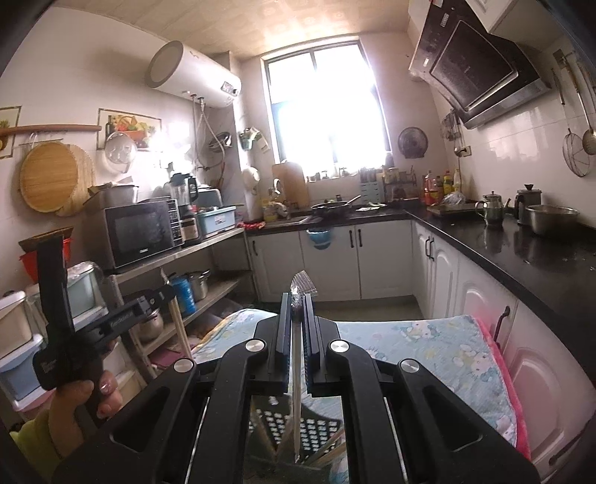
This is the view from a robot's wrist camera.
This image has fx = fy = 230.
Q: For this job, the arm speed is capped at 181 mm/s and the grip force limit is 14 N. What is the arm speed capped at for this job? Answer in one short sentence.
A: The arm speed is capped at 181 mm/s.
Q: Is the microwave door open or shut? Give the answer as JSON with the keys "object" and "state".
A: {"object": "microwave door", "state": "shut"}
Q: What distance is there between pixel 454,247 and pixel 220,302 (cm)?
A: 146 centimeters
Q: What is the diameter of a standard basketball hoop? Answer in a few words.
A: 18 inches (about 46 cm)
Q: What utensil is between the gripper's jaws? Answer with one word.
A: Fork
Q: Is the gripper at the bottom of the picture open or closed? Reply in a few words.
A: Almost fully closed
Q: Distance from pixel 287,277 to the dark perforated basket located at 317,436 (cm)?
A: 160 centimeters
